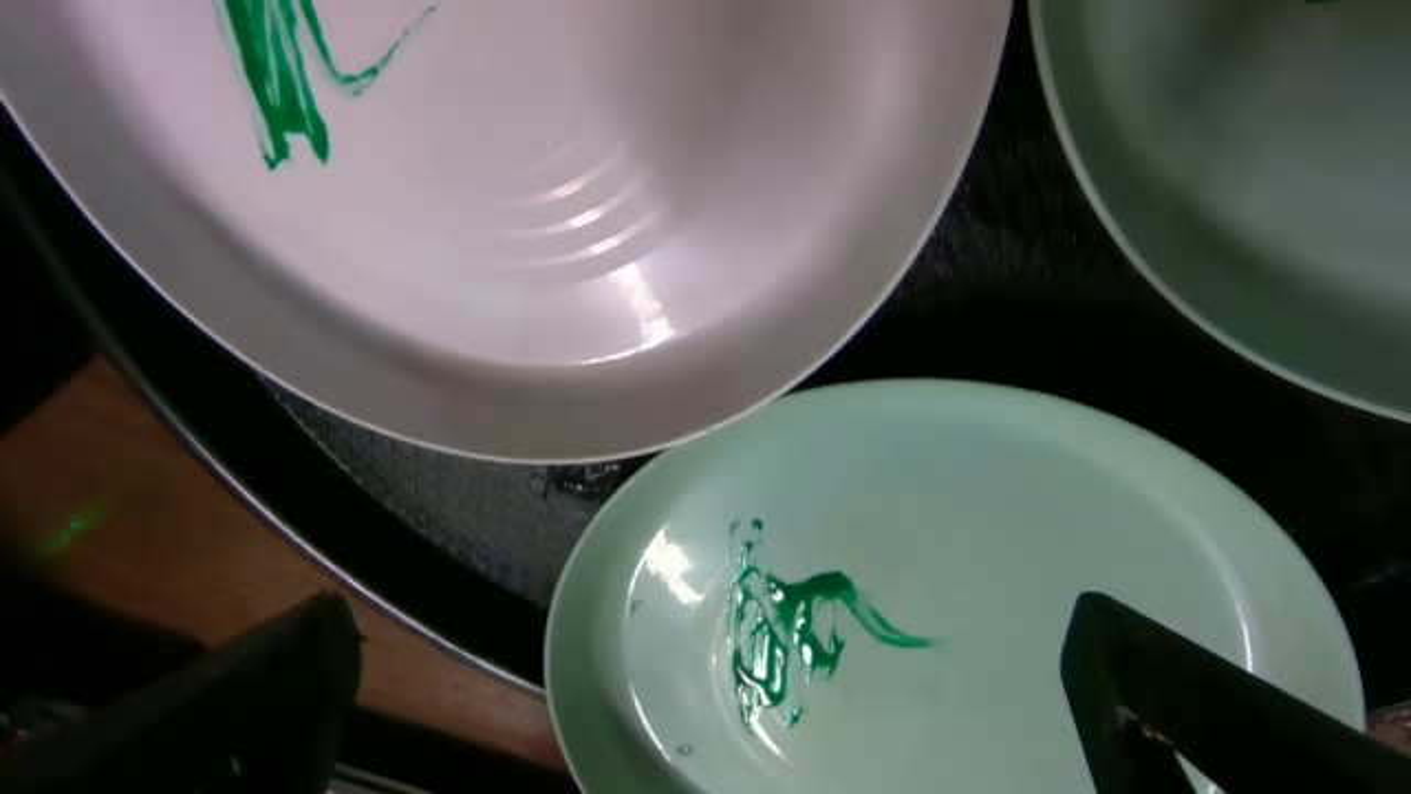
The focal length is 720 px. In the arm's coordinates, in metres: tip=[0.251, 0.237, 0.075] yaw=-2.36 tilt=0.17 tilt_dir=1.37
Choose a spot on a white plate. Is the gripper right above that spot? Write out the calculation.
White plate: pixel (556, 234)
Where the gripper would land: (745, 403)
Error right in the image ≈ -0.045 m
Error up in the image ≈ 0.029 m
Image right, in the arm's axes = (cos(yaw), sin(yaw)) = (cos(-2.36), sin(-2.36)) = (-0.710, -0.704)
Image up, in the arm's axes = (-sin(yaw), cos(yaw)) = (0.704, -0.710)
Move = error right · image right + error up · image up = -0.045 · (-0.710, -0.704) + 0.029 · (0.704, -0.710) = (0.052, 0.011) m
New position = tip + move = (0.251, 0.237) + (0.052, 0.011) = (0.303, 0.248) m
Distance to move = √(0.052² + 0.011²) = 0.053 m
Lined up (within 0.02 m)? 0.053 ≥ 0.02, so no
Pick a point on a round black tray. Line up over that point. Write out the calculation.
Round black tray: pixel (1026, 309)
Where the gripper would land: (745, 403)
Error right in the image ≈ 0.057 m
Error up in the image ≈ 0.016 m
Image right, in the arm's axes = (cos(yaw), sin(yaw)) = (cos(-2.36), sin(-2.36)) = (-0.710, -0.704)
Image up, in the arm's axes = (-sin(yaw), cos(yaw)) = (0.704, -0.710)
Move = error right · image right + error up · image up = 0.057 · (-0.710, -0.704) + 0.016 · (0.704, -0.710) = (-0.029, -0.051) m
New position = tip + move = (0.251, 0.237) + (-0.029, -0.051) = (0.222, 0.186) m
Distance to move = √((-0.029)² + (-0.051)²) = 0.059 m
Lined up already (within 0.02 m)? 0.059 ≥ 0.02, so no
